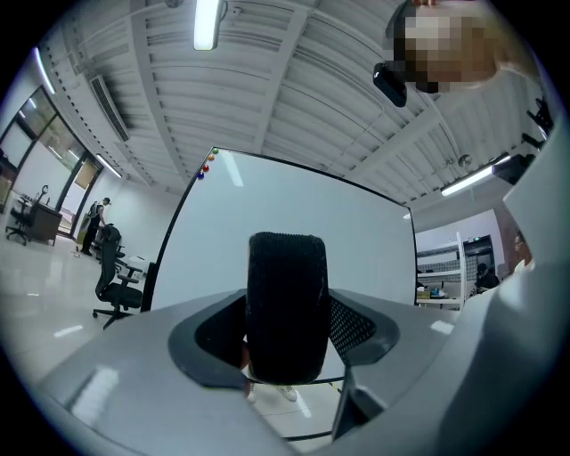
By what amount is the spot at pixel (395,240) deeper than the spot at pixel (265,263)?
That's about 48.5 centimetres.

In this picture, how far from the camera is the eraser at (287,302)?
8.9 centimetres, roughly.

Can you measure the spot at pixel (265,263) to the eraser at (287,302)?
~3.3 centimetres

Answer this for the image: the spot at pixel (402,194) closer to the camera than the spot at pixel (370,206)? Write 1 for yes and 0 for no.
0

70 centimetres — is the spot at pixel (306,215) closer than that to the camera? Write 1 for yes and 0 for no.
1

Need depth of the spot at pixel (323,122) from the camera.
Around 139.8 centimetres.

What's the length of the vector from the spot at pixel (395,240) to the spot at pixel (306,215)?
Roughly 50.4 centimetres.

